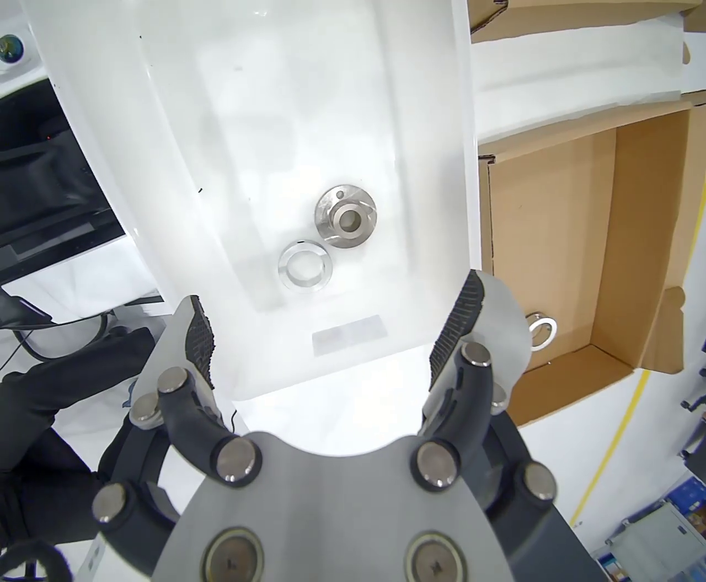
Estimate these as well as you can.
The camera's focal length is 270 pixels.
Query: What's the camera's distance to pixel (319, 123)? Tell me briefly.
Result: Looks like 211 mm.
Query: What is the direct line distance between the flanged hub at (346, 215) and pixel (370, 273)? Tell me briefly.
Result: Close to 70 mm.
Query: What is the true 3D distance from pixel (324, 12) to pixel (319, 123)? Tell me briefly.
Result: roughly 75 mm
